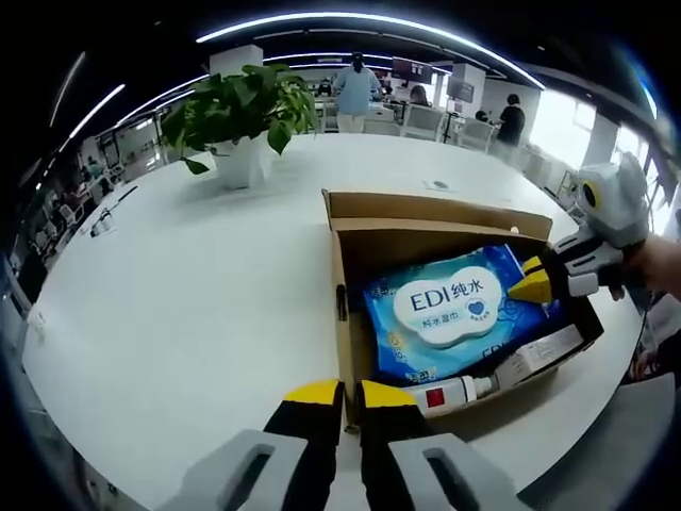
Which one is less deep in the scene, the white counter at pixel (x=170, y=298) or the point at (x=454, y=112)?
The white counter at pixel (x=170, y=298) is nearer the lens.
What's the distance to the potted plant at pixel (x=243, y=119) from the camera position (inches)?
12.1 in from the camera.
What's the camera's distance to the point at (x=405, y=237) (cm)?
The point at (x=405, y=237) sits about 20.5 cm away.
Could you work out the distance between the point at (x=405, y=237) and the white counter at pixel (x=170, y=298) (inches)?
About 12.3 in.
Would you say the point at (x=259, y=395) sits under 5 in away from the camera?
Nope.
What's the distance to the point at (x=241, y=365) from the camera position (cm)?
The point at (x=241, y=365) sits about 19.3 cm away.
